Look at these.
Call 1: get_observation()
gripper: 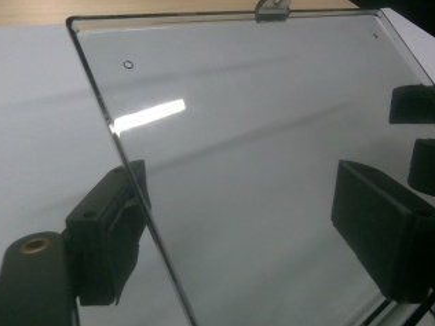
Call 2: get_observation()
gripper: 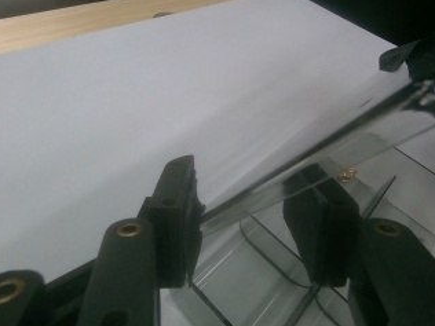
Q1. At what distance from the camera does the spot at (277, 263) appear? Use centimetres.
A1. 19.4

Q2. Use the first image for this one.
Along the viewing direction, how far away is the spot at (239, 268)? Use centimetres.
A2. 12.6

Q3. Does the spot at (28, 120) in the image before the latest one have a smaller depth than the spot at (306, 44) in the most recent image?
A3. yep

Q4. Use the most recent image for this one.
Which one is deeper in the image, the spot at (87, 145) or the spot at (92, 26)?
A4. spot at (92, 26)

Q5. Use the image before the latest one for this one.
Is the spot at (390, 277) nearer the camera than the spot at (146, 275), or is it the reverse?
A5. spot at (390, 277)

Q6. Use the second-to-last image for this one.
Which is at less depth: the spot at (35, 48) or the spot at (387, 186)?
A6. spot at (387, 186)

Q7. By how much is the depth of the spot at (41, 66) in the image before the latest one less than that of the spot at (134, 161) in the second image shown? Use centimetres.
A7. 3.8

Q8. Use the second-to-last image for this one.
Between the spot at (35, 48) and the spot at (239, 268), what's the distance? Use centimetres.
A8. 18.9

